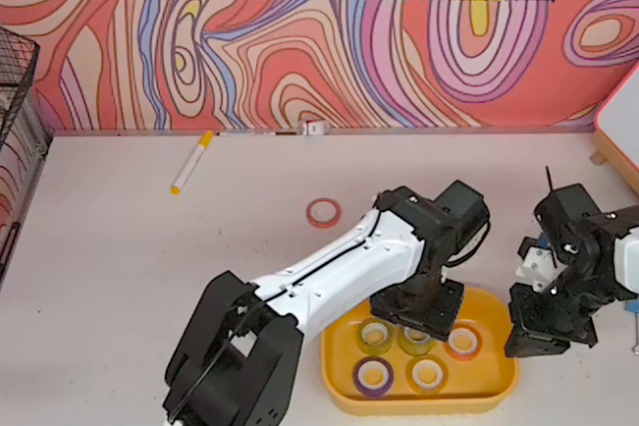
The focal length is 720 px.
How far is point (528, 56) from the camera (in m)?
1.16
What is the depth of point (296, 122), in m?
1.24
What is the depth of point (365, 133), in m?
1.26
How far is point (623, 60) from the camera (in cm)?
115.1
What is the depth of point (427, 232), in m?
0.69
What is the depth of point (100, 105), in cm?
122.0
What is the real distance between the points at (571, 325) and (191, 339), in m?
0.43
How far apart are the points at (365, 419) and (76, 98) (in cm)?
72.3
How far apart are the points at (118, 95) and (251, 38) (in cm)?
26.1
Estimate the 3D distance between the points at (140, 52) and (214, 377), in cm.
70.9
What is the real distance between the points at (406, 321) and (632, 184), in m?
0.47
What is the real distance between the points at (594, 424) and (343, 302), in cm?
46.8
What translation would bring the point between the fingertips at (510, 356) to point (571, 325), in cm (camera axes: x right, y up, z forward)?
4.5, 5.7, -10.3
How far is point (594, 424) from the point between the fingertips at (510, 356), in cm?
13.9
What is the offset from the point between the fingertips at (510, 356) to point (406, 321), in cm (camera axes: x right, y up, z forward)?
-13.4, 5.3, -5.0
